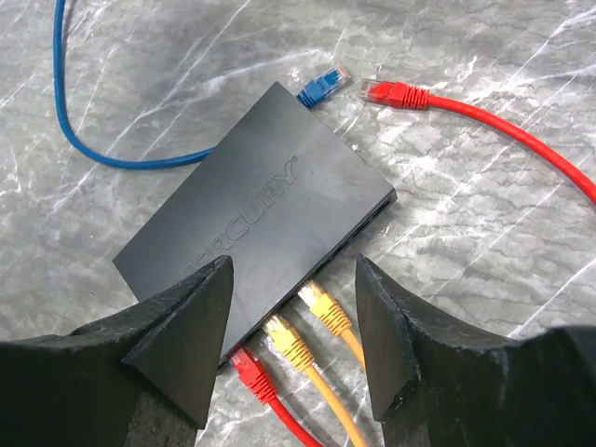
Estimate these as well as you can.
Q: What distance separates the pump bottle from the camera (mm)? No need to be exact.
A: This photo doesn't show any pump bottle.
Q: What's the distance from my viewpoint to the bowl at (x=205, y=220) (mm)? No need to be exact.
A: I don't see a bowl.
